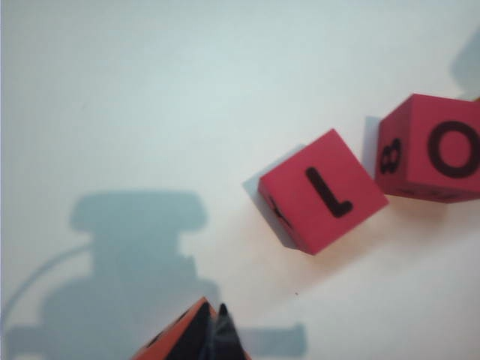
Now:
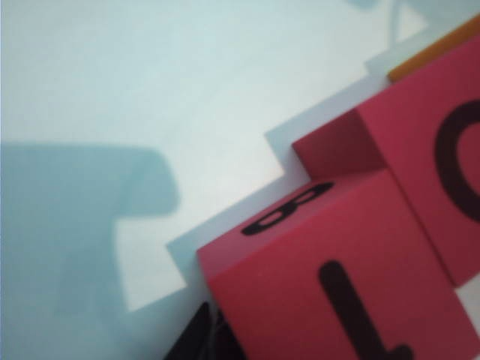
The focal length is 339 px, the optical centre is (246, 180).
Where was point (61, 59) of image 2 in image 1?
[273, 80]
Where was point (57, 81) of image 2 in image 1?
[270, 90]
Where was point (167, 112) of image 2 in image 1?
[318, 108]
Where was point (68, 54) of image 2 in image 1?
[276, 78]
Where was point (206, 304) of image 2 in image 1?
on the gripper
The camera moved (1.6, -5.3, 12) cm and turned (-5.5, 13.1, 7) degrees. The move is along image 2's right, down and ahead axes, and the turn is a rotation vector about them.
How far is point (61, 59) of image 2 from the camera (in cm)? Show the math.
Same point in image 1: (273, 80)
Lens distortion: small
Without the rotation = (273, 80) rotated by (5.5, -13.1, -7) degrees = (180, 44)
Parallax in x = 180 - 61 = 119 px
Pixels from centre = 180 - 246 = -66 px
Depth = (focal length * move right - pixels from centre * move ahead) / parallax = (339 * 1.6 - (-66) * 12) / 119 = (542.4 - (-792)) / 119 = 1334.4 / 119 = 11.2 cm
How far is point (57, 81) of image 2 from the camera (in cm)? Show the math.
Same point in image 1: (270, 90)
Lens distortion: small
Without the rotation = (270, 90) rotated by (5.5, -13.1, -7) degrees = (178, 55)
Parallax in x = 178 - 57 = 121 px
Pixels from centre = 178 - 246 = -68 px
Depth = (focal length * move right - pixels from centre * move ahead) / parallax = (339 * 1.6 - (-68) * 12) / 121 = (542.4 - (-816)) / 121 = 1358.4 / 121 = 11.2 cm
